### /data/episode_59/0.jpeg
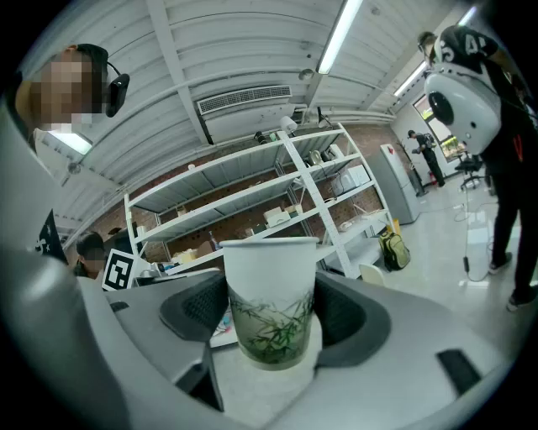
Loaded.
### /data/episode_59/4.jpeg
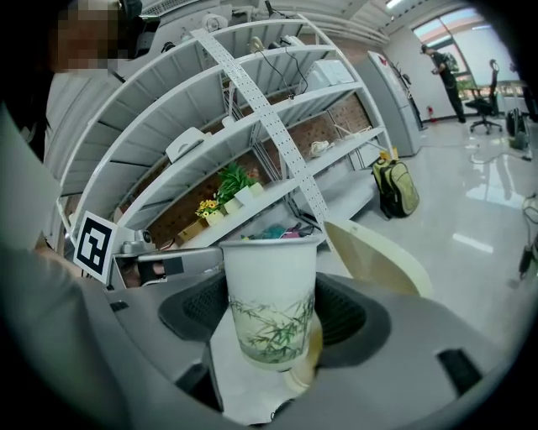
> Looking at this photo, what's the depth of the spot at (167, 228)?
Approx. 1.20 metres
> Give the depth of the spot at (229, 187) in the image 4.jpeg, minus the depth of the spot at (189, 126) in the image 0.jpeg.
-0.81 metres
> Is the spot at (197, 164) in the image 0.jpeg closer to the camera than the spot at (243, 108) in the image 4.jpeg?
No
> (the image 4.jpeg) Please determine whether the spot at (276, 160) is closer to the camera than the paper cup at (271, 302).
No
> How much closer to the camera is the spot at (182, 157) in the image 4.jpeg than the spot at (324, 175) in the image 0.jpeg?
1.39 metres
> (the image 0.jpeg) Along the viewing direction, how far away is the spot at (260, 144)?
Approx. 1.36 metres
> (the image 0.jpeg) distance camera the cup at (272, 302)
Approx. 0.07 metres
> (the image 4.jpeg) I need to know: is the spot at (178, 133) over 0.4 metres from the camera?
Yes
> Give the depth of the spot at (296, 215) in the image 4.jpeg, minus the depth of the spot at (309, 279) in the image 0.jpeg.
1.30 metres
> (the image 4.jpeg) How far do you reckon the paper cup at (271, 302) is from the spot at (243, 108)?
Approx. 1.51 metres
